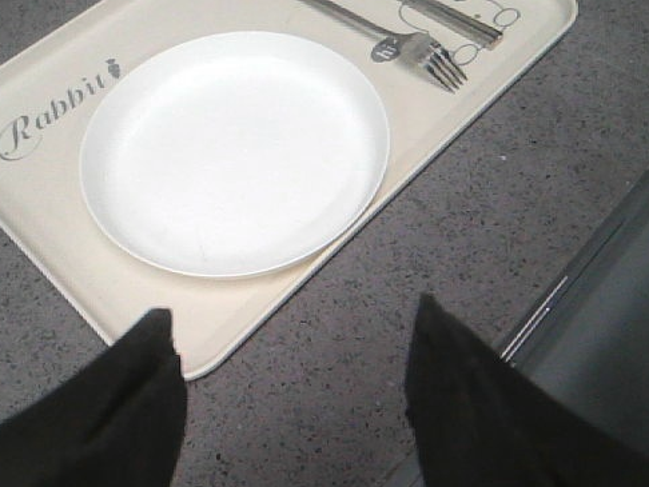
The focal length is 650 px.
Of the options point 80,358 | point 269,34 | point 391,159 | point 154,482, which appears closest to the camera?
point 154,482

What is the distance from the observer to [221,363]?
1.095ft

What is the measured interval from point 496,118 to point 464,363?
33.4 cm

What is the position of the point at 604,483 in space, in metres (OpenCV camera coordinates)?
(0.029, 0.025, 0.072)

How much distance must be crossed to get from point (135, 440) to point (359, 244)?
0.926ft

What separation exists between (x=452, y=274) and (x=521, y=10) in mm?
214

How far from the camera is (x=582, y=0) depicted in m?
0.457

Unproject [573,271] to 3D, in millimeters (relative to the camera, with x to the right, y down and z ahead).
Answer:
(134, 15, 362)

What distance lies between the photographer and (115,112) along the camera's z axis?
405mm

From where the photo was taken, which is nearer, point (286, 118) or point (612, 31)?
point (286, 118)

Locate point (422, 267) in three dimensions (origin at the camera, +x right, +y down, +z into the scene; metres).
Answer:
(0.053, 0.013, 0.359)

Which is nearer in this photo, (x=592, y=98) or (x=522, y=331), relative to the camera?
(x=522, y=331)

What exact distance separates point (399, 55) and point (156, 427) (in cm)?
37.9

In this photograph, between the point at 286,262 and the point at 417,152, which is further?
the point at 417,152

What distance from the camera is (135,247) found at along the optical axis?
1.191 ft

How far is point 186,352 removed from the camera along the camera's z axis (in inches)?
13.35

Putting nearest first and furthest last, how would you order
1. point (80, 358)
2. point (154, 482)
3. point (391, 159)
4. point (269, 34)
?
1. point (154, 482)
2. point (80, 358)
3. point (391, 159)
4. point (269, 34)

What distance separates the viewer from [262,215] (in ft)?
1.233

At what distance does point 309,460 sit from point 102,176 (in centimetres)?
20.2

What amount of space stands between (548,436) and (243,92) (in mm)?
372

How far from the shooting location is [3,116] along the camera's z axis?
0.427 metres

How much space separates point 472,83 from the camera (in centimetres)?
42.2

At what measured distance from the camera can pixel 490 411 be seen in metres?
0.090
